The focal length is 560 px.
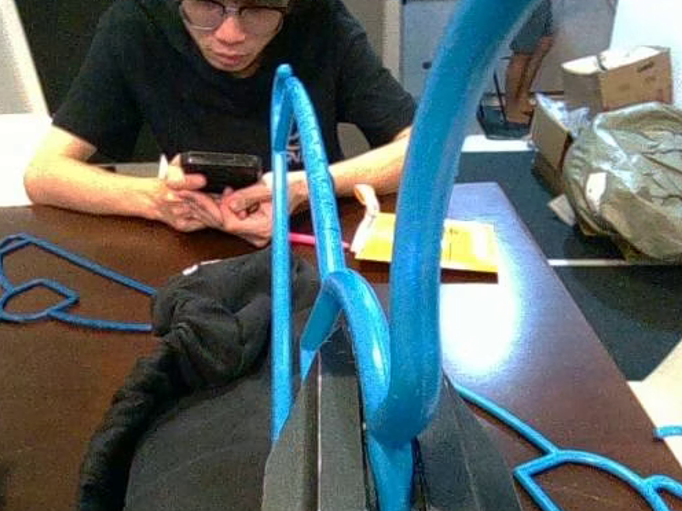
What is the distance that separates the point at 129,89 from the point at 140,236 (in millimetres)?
273

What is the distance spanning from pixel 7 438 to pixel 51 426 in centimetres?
2.8

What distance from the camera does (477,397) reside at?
37.6 centimetres

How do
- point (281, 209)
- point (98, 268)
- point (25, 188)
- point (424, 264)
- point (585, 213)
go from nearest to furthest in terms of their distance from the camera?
point (424, 264) < point (281, 209) < point (98, 268) < point (25, 188) < point (585, 213)

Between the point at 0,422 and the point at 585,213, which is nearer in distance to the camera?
the point at 0,422

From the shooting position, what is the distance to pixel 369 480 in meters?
0.070

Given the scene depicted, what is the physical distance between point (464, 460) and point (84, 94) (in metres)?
0.853

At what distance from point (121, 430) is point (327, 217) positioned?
0.216 metres

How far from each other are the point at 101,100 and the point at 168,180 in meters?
0.309

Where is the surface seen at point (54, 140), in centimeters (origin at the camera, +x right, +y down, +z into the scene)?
(-40.3, -16.1, 77.5)

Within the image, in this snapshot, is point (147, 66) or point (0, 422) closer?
point (0, 422)

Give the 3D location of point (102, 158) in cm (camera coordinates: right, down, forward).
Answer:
(-35.5, -14.4, 82.4)

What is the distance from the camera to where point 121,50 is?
0.782m

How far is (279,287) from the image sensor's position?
0.631 feet

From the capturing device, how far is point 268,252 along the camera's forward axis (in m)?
0.415

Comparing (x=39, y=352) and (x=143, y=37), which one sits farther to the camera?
(x=143, y=37)

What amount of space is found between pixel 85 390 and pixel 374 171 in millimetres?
424

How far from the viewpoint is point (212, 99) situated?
32.30 inches

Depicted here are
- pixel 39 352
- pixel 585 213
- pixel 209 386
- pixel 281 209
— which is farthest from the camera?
pixel 585 213

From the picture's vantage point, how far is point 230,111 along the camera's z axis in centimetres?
83.4

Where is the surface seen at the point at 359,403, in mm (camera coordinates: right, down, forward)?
(2, 21, 78)

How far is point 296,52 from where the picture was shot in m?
0.801

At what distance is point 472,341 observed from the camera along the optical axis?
44.2cm
